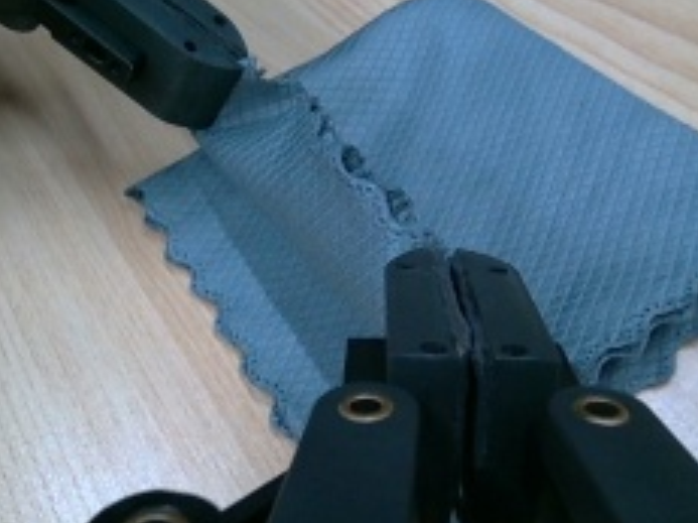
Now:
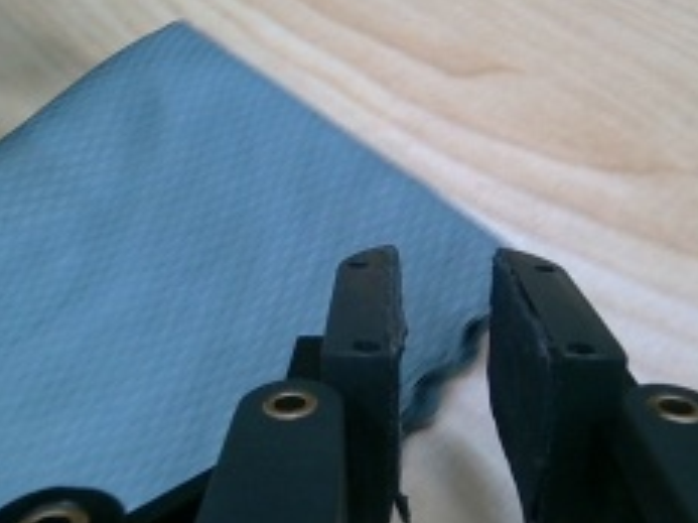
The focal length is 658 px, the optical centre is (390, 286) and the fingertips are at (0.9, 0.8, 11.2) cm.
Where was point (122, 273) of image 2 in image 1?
[410, 182]
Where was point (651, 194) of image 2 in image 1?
out of view
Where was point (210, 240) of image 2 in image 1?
[488, 160]
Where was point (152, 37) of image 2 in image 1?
out of view
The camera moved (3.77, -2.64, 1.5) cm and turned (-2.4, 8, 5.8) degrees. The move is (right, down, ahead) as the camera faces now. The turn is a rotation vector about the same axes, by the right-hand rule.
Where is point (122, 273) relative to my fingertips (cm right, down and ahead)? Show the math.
In image 1: (410, 182)
Lens distortion: small
Without the rotation = (410, 182) rotated by (2.4, -8, -5.8) degrees = (306, 156)
Disparity in x = 306 - 122 = 184 px
Pixels from centre = 306 - 390 = -84 px
Depth = (focal length * move right - pixels from centre * move ahead) / disparity = (658 * 3.77 - (-84) * 1.5) / 184 = (2480.66 - (-126)) / 184 = 2606.66 / 184 = 14.2 cm
Right of the camera = (x - centre x) * depth / focal length = (122 - 390) * 14.2 / 658 = -5.8 cm
Down from the camera = (y - centre y) * depth / focal length = (273 - 286) * 14.2 / 658 = -0.3 cm
From the fingertips = (right, down, depth) - fingertips = (-5.8, -0.3, 14.2) - (0.9, 0.8, 11.2) = (-6.7, -1.1, 3.0) cm
Would closing now pinch that exact spot? no
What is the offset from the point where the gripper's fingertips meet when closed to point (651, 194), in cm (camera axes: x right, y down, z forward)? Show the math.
In image 1: out of view, so can't triangulate
Depth ~ 15.3 cm
Right of the camera = (x - centre x) * depth / focal length = (651 - 390) * 15.3 / 658 = 6.1 cm
Down from the camera = (y - centre y) * depth / focal length = (194 - 286) * 15.3 / 658 = -2.1 cm
From the fingertips = (right, down, depth) - fingertips = (6.1, -2.1, 15.3) - (0.9, 0.8, 11.2) = (5.2, -2.9, 4.1) cm
Would closing now pinch that exact spot? no
